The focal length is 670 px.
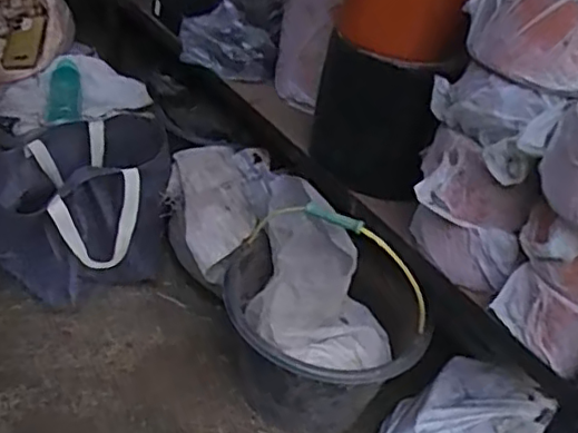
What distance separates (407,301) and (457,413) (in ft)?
0.531

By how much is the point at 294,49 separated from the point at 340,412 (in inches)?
23.06

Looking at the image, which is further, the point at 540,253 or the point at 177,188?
the point at 177,188

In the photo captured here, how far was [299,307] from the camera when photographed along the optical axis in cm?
85.6

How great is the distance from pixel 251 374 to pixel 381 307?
0.762ft

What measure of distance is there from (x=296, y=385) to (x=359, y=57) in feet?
1.449

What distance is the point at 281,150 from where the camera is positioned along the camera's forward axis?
114.3cm

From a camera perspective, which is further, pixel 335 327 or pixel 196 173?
pixel 196 173

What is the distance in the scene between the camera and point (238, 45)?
3.758ft

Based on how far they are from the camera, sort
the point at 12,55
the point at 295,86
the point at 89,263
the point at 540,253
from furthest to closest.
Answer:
the point at 12,55 → the point at 295,86 → the point at 89,263 → the point at 540,253

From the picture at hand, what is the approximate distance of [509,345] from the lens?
950mm

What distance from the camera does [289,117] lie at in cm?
112.1

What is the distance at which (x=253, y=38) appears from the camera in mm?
1150

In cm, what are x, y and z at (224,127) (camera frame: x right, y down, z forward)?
(-12.4, -17.1, 127.2)

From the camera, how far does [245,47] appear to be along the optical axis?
3.761 ft

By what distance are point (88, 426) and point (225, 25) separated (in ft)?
2.223

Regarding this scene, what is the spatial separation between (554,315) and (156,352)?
620mm

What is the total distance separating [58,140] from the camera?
3.838 ft

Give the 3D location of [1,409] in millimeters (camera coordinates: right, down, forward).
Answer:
(-421, 284, 946)

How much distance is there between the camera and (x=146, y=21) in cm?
122.1

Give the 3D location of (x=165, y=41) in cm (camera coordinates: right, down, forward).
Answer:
(-22.3, -31.6, 118.4)

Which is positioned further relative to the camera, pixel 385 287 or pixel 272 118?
pixel 272 118

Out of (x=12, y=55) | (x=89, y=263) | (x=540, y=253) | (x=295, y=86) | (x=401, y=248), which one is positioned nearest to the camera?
(x=540, y=253)
